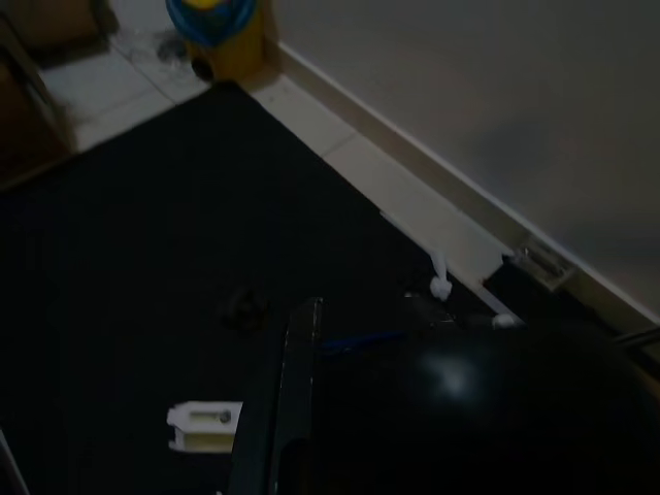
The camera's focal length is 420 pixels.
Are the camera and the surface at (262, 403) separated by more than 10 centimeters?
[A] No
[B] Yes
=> A
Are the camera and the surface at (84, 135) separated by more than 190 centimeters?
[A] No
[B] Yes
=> A
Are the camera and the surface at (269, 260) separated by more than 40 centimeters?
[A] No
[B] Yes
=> B
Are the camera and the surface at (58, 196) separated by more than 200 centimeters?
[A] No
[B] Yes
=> A
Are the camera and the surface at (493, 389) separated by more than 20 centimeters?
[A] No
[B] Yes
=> A
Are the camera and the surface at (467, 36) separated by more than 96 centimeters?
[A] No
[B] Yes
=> A
